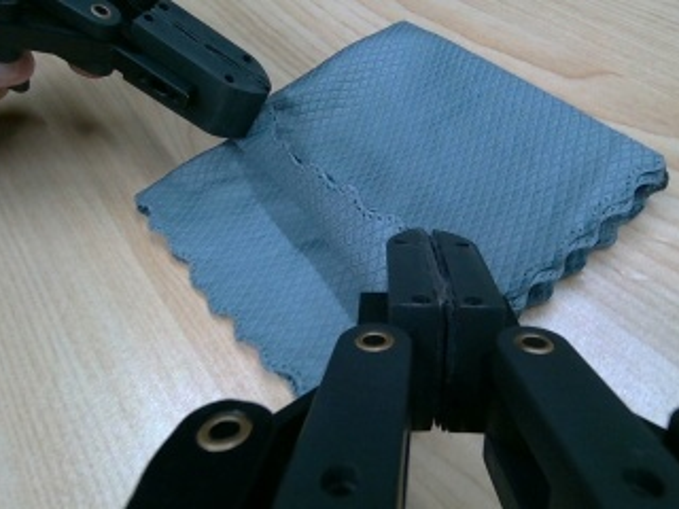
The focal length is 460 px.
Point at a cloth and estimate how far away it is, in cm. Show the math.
Position in the image: (408, 141)
Edges: (236, 325), (548, 94)
Size in pixels = √((548 − 236)² + (325 − 94)²) = 388 px
True size ≈ 11.3 cm
Distance = focal length × true size / size in pixels = 460 × 11.3 / 388 = 13.4 cm
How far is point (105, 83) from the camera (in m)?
0.216
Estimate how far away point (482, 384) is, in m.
0.077
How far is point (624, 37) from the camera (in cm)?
18.4
